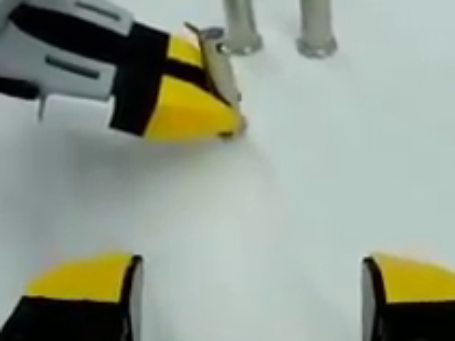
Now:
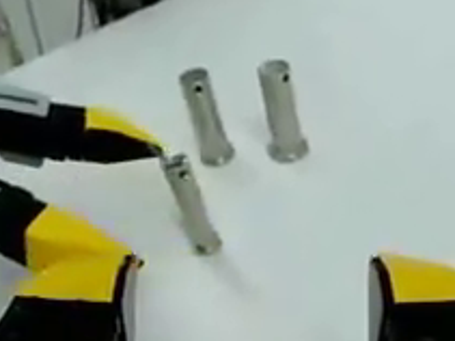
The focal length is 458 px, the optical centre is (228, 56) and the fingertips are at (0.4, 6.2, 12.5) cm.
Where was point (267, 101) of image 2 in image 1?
out of view
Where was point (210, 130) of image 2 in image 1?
[241, 19]
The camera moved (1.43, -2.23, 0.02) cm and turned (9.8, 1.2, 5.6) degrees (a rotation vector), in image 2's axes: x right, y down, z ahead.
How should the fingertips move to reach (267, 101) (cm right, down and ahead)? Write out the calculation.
Same point in image 1: out of view, so can't triangulate
Estimated depth ≈ 27.5 cm
Right of the camera = (x - centre x) * depth / focal length = (267 - 228) * 27.5 / 458 = 2.3 cm
Down from the camera = (y - centre y) * depth / focal length = (101 - 56) * 27.5 / 458 = 2.7 cm
From the fingertips = (right, down, depth) - fingertips = (2.3, 2.7, 27.5) - (0.4, 6.2, 12.5) = (1.9, -3.5, 15.0) cm
Would the fingertips close on that exact spot? no
